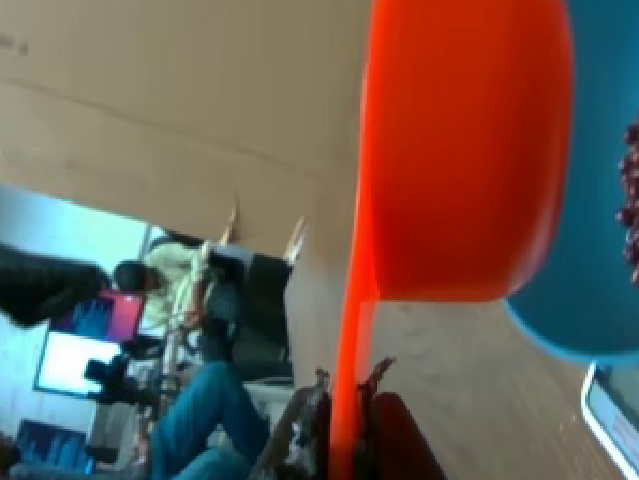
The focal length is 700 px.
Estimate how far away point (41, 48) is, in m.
0.930
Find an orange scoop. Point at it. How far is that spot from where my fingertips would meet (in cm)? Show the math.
Where the fingertips would meet: pixel (364, 426), depth: about 9.5 cm
Orange scoop: pixel (468, 52), depth: about 9.5 cm
Forward = object depth - fingertip depth = 9.5 - 9.5 = 0.0 cm
Right of the fingertips: about 1.4 cm
Down from the fingertips: about -5.1 cm
Straight-line distance = sqrt(forward^2 + right^2 + down^2) = sqrt(0.0^2 + 1.4^2 + (-5.1)^2) = 5.3 cm
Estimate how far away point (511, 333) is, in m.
0.416
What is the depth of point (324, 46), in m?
0.987
